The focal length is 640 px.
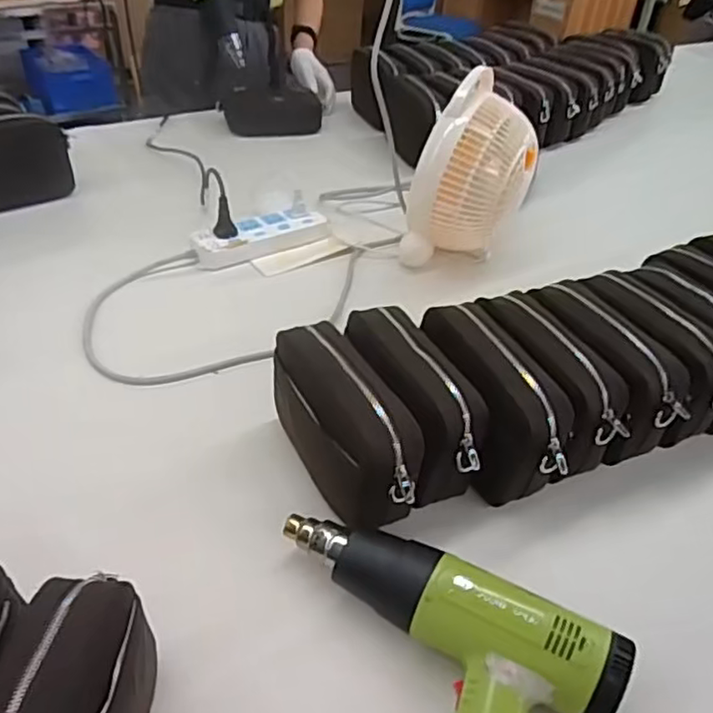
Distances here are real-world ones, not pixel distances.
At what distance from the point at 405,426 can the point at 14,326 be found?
1.824 ft

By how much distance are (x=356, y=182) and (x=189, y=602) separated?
80.1cm

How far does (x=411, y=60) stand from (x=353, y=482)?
1.015 m

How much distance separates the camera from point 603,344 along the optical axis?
0.612 m

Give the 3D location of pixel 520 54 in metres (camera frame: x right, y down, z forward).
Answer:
(0.339, -0.615, 1.417)

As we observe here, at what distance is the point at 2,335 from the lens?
2.566ft

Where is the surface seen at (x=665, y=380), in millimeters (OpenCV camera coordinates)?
(282, 25, 592)

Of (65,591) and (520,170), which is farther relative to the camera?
(520,170)

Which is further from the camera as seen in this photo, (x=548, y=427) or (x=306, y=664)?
(x=548, y=427)

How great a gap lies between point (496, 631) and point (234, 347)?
465 millimetres

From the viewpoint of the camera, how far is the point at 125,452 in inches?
25.98

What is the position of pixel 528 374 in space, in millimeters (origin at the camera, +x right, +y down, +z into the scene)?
(152, 19, 576)

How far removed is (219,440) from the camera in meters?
0.660

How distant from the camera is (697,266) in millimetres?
744

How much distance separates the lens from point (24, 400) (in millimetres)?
704

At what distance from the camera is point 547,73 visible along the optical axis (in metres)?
1.270

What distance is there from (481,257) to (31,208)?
68.6cm

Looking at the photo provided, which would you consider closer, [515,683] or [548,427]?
[515,683]

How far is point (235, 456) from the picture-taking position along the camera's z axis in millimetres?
645

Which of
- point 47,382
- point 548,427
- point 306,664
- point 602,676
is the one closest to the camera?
point 602,676

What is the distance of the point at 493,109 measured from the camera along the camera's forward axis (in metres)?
0.843

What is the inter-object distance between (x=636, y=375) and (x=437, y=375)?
0.180 meters

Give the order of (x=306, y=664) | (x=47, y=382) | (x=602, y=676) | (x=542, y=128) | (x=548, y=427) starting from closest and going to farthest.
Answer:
(x=602, y=676)
(x=306, y=664)
(x=548, y=427)
(x=47, y=382)
(x=542, y=128)
